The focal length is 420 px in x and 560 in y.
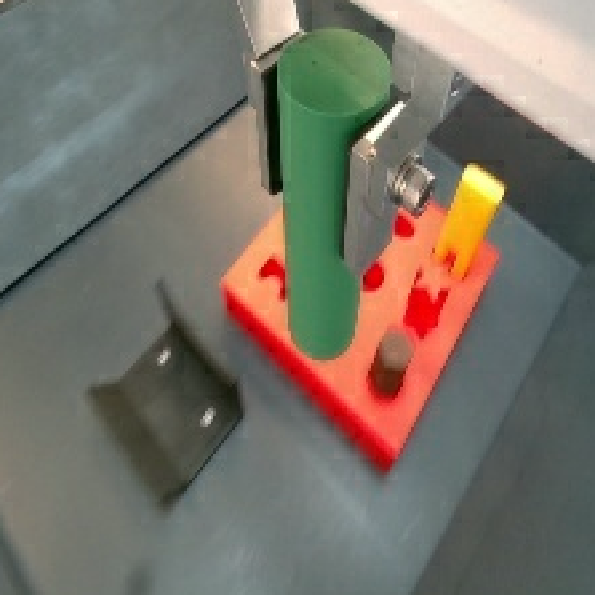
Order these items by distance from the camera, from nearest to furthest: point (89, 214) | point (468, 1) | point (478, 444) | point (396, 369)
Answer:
point (468, 1), point (396, 369), point (478, 444), point (89, 214)

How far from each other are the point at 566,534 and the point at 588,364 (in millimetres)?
158

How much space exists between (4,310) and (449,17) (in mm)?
576

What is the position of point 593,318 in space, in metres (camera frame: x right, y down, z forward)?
(0.340, 0.018, 0.467)

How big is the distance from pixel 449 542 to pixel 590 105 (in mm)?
404

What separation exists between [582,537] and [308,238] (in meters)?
0.330

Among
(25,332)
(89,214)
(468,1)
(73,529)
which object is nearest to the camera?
(468,1)

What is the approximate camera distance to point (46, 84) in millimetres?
518

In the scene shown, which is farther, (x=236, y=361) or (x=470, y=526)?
(x=236, y=361)

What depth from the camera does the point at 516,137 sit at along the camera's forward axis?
0.527 m

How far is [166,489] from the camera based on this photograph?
396 millimetres

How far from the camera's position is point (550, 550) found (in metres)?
0.335

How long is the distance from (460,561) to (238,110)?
0.537 meters

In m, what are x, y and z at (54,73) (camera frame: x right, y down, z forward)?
(-0.306, -0.212, 0.521)

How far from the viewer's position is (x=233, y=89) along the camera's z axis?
0.642 meters

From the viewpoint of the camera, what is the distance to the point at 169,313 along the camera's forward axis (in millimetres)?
455

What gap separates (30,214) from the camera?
51.5cm

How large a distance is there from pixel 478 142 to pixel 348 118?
52.8 centimetres

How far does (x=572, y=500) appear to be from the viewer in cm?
35.1

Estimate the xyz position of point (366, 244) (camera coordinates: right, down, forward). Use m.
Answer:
(0.022, -0.013, 0.130)

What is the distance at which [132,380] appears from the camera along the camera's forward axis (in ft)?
1.512

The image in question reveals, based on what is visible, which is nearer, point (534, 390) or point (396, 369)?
point (396, 369)

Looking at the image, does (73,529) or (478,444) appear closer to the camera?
(73,529)
